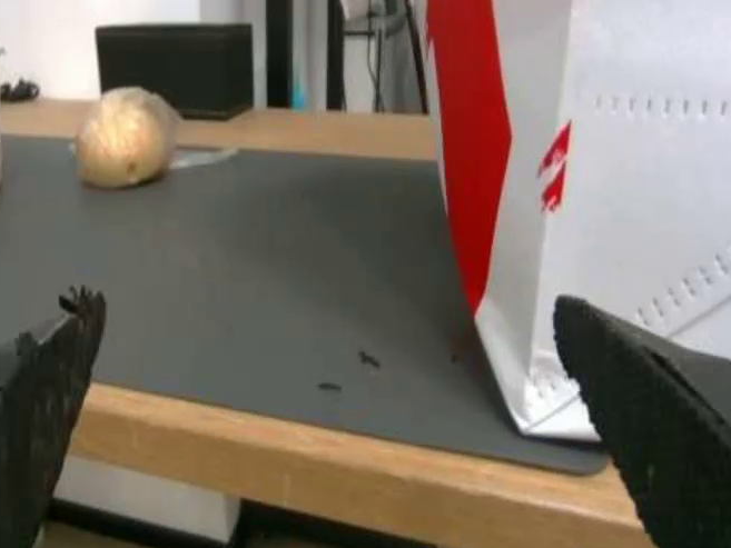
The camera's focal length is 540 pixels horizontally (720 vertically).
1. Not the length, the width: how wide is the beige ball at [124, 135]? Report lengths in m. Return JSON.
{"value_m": 0.092}
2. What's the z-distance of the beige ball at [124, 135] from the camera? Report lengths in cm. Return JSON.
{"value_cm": 48.3}
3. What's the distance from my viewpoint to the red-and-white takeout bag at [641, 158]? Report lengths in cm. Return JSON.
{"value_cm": 19.2}
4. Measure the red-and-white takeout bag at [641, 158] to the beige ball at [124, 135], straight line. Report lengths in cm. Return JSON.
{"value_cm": 40.7}
